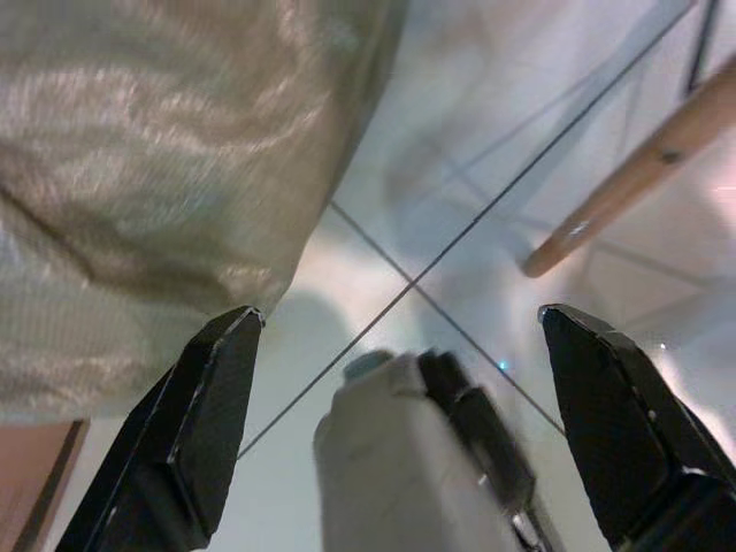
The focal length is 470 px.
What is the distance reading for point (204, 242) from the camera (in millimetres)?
286

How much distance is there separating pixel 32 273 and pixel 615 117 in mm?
470

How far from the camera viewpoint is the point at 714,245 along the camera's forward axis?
16.54 inches

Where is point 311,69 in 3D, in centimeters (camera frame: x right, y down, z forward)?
(-3.0, -10.7, 24.3)

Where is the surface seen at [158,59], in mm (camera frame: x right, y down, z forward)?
(-92, -94, 205)

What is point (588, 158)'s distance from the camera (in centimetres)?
44.1

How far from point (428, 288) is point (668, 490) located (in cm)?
40.3

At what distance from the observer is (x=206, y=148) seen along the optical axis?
0.236m

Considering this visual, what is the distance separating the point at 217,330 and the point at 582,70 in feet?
1.528

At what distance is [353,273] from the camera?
481 mm

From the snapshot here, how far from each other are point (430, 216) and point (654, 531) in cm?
41.4

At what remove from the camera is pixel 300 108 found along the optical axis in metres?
0.249

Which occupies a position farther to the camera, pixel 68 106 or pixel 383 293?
pixel 383 293

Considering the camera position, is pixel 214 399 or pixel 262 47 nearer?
pixel 214 399

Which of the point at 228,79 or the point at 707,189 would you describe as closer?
the point at 228,79

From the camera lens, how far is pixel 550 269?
44.3 cm

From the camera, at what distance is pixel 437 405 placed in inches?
7.52

